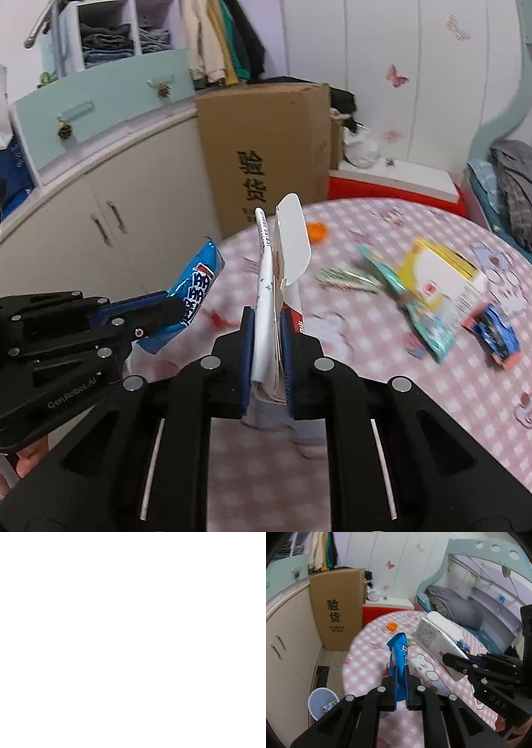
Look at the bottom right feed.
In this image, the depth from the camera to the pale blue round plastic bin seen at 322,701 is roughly 19.7 inches.
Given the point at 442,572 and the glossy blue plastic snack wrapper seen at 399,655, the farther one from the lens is the point at 442,572.
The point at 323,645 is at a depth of 37.6 inches.
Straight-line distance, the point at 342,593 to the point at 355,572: 7.4 inches.
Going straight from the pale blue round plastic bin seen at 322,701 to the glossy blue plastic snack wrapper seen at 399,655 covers 32.1 inches.
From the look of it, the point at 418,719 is 5.6 inches from the camera.
